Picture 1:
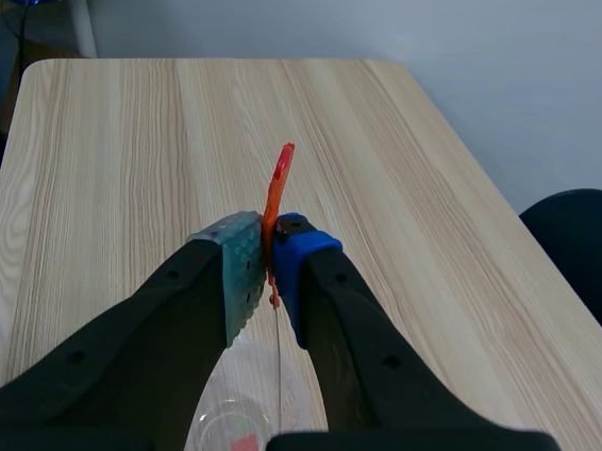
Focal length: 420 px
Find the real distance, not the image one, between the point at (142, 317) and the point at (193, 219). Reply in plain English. Taking depth into account, the point at (142, 317) and the point at (193, 219) are 38.2 cm apart.
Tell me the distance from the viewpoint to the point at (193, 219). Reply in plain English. The distance between the lens and the point at (193, 219) is 44.5 cm.
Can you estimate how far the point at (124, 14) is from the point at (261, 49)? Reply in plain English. Taking depth into account, the point at (261, 49) and the point at (124, 14) are 29.4 cm apart.
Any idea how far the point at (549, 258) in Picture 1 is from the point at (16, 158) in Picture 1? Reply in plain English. The segment joining the point at (549, 258) in Picture 1 and the point at (16, 158) in Picture 1 has a length of 62.4 cm.
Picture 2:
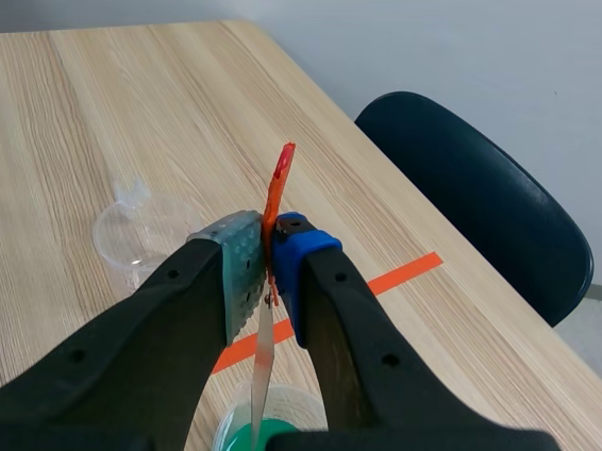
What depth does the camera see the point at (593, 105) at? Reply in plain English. The estimated depth of the point at (593, 105) from the camera is 96.2 cm.
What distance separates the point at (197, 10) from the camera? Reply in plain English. The camera sees the point at (197, 10) at a depth of 85.5 cm.
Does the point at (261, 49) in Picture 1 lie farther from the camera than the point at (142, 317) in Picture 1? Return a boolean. true
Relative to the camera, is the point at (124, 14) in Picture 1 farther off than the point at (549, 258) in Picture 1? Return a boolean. true
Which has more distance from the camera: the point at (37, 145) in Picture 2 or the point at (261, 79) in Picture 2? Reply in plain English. Comparing how far the point at (261, 79) in Picture 2 and the point at (37, 145) in Picture 2 are from the camera, the farther is the point at (261, 79) in Picture 2.
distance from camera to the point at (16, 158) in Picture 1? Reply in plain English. The estimated depth of the point at (16, 158) in Picture 1 from the camera is 46.1 cm.
